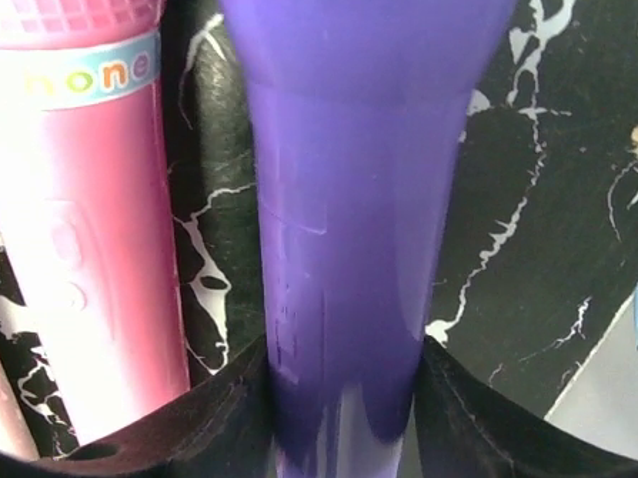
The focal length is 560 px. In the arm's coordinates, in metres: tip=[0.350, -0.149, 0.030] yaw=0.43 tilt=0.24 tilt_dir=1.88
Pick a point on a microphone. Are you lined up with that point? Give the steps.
Microphone: at (33, 17)
Going straight down, the gripper lands at: (344, 346)
Gap right in the picture ≈ -0.042 m
Gap up in the picture ≈ 0.088 m
Picture right, in the arm's axes = (cos(yaw), sin(yaw)) = (cos(0.43), sin(0.43)) = (0.909, 0.417)
Picture up, in the arm's axes = (-sin(yaw), cos(yaw)) = (-0.417, 0.909)
Move = gap right · picture right + gap up · picture up = -0.042 · (0.909, 0.417) + 0.088 · (-0.417, 0.909) = (-0.075, 0.062) m
Target = tip + move = (0.350, -0.149) + (-0.075, 0.062) = (0.275, -0.087) m
Distance to move = √((-0.075)² + 0.062²) = 0.097 m
Lined up (within 0.02 m)? 0.097 ≥ 0.02, so no
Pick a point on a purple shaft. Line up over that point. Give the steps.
Purple shaft: at (367, 27)
Going straight down, the gripper lands at: (344, 346)
Gap right in the picture ≈ 0.003 m
Gap up in the picture ≈ 0.088 m
Picture right, in the arm's axes = (cos(yaw), sin(yaw)) = (cos(0.43), sin(0.43)) = (0.909, 0.417)
Picture up, in the arm's axes = (-sin(yaw), cos(yaw)) = (-0.417, 0.909)
Move = gap right · picture right + gap up · picture up = 0.003 · (0.909, 0.417) + 0.088 · (-0.417, 0.909) = (-0.034, 0.081) m
Target = tip + move = (0.350, -0.149) + (-0.034, 0.081) = (0.316, -0.068) m
Distance to move = √((-0.034)² + 0.081²) = 0.088 m
Already lined up (within 0.02 m)? 0.088 ≥ 0.02, so no
